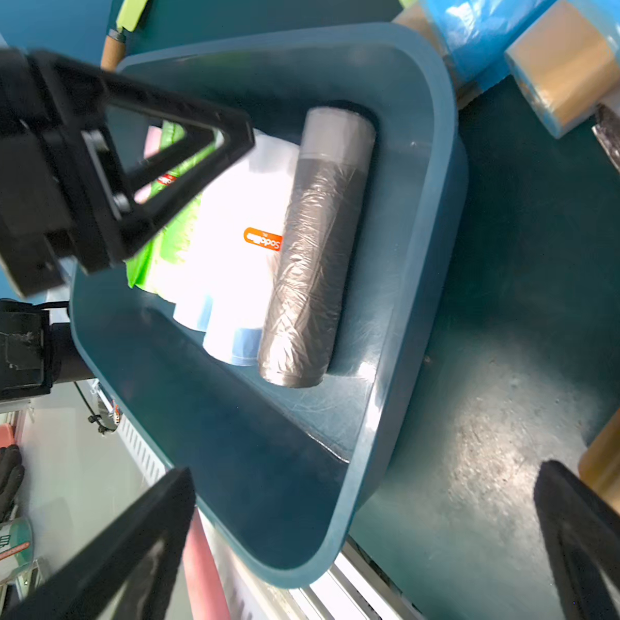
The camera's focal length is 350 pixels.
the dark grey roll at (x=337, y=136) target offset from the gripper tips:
Left: 1.2 cm / up: 7.5 cm / forward: 15.3 cm
